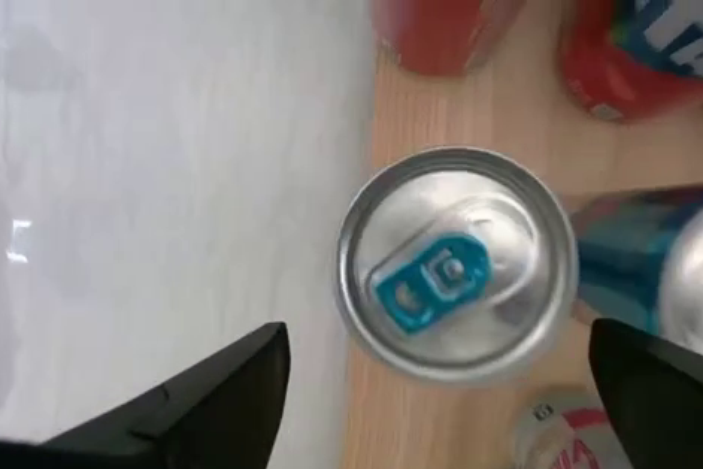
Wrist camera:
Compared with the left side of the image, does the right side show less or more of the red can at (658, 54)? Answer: More.
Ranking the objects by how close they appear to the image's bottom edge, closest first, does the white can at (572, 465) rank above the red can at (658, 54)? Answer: Yes.
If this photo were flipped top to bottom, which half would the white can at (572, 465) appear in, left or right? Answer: Right.
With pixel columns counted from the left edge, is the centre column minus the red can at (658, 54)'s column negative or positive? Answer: Negative.
